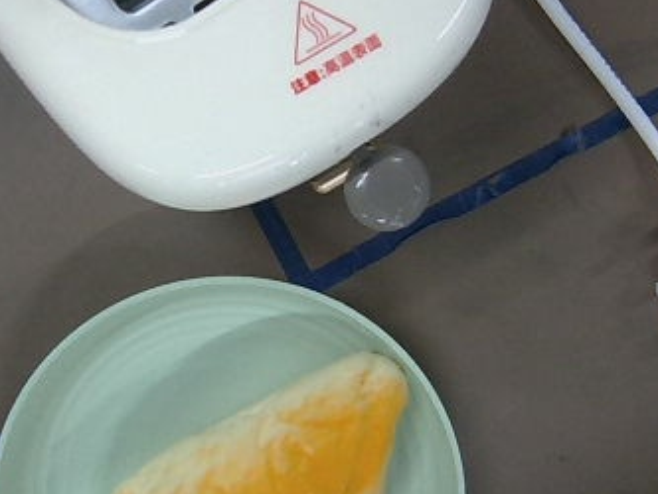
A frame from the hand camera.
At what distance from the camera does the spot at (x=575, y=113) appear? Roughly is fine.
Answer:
40 cm
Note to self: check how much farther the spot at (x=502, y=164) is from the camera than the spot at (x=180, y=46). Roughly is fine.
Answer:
17 cm
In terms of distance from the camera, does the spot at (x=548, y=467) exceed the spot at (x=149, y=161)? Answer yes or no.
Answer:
yes
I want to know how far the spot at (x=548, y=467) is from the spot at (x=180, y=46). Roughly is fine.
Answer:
28 cm
